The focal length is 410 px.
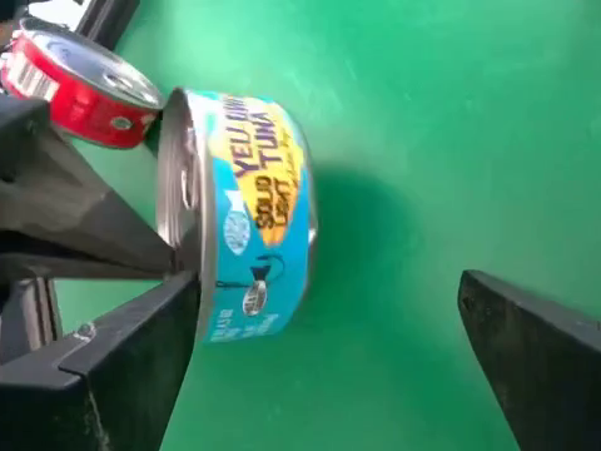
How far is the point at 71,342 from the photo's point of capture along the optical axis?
0.068 m

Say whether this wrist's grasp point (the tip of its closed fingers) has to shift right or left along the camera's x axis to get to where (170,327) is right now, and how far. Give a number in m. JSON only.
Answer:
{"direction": "left", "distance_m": 0.037}

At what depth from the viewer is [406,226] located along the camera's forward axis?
13.2 cm

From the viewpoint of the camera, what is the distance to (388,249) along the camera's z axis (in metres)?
0.134

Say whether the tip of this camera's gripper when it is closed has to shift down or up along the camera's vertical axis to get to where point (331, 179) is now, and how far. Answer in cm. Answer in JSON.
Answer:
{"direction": "up", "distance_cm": 3.6}

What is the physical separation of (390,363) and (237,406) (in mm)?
67

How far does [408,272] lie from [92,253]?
0.380ft

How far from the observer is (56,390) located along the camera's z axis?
0.052 metres

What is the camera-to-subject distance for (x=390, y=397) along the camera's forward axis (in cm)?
12.0

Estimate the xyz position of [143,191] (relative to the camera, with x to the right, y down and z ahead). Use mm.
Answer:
(-98, -22, 254)

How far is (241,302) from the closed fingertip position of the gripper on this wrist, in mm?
29

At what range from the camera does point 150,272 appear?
0.521 ft

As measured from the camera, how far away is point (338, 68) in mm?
170

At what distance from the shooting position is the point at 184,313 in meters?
0.093

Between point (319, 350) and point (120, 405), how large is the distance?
0.271ft

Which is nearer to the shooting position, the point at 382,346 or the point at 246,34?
the point at 382,346

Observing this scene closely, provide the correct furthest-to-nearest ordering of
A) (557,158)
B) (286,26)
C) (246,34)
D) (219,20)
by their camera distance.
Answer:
1. (219,20)
2. (246,34)
3. (286,26)
4. (557,158)

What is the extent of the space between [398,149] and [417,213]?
25 millimetres

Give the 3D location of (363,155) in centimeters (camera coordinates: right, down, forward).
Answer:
(2.3, -2.6, 15.0)

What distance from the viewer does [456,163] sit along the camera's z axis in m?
0.126

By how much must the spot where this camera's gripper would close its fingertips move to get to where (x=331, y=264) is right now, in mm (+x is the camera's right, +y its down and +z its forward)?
(1, -4, 38)

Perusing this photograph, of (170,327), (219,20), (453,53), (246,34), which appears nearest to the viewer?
(170,327)

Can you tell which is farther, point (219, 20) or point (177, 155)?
point (219, 20)

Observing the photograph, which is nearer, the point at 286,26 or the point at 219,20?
the point at 286,26

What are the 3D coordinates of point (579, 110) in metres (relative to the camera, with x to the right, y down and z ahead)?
(0.075, -0.031, 0.108)

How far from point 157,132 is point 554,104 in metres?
0.219

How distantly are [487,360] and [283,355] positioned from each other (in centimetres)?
7.5
